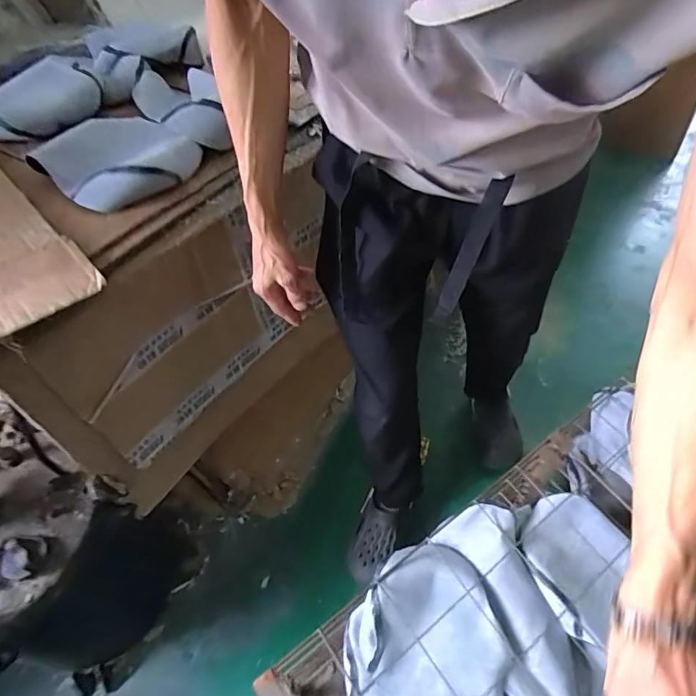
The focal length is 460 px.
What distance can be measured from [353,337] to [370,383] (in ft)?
0.286

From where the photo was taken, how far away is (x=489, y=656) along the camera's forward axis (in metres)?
0.646

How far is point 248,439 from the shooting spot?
3.508 ft

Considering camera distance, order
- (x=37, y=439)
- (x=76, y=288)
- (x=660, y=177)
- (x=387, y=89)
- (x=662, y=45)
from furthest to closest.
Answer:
(x=660, y=177)
(x=37, y=439)
(x=76, y=288)
(x=387, y=89)
(x=662, y=45)

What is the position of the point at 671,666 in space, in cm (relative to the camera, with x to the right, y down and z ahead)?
(23.4, 23.0, 32.2)

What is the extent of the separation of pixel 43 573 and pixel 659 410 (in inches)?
32.82

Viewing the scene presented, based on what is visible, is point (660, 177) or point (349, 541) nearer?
point (349, 541)

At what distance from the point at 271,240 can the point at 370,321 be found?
6.84 inches

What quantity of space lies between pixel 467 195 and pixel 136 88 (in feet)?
2.235

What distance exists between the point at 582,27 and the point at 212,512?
1.159m

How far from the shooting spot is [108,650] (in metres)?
0.980

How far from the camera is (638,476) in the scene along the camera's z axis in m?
0.358

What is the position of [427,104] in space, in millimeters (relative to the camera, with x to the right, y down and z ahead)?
(67, -204, 385)

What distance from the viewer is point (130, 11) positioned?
3.864ft

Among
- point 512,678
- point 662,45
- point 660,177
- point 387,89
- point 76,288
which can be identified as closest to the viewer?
point 662,45

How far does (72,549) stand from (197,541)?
440 mm

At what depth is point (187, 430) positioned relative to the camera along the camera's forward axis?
0.879m

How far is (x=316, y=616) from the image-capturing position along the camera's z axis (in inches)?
40.61

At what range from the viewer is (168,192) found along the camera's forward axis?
0.722 meters

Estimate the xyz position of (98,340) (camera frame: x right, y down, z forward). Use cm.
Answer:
(-32.9, -0.9, 62.9)

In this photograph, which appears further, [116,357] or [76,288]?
[116,357]

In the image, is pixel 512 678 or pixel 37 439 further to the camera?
pixel 37 439

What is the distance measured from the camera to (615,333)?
5.220ft
